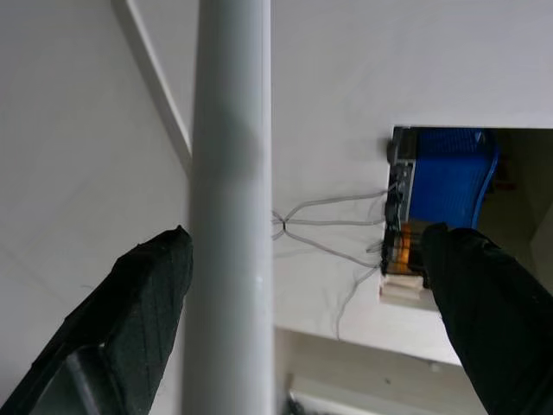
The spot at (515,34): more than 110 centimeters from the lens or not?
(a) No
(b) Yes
a
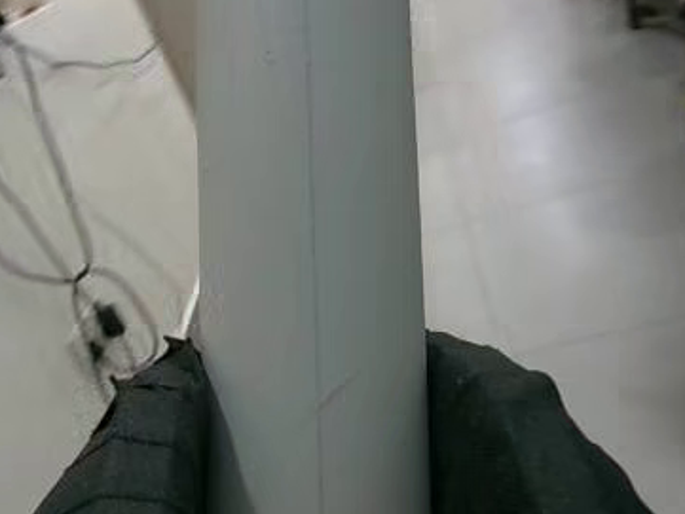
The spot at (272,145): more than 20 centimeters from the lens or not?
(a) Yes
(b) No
b
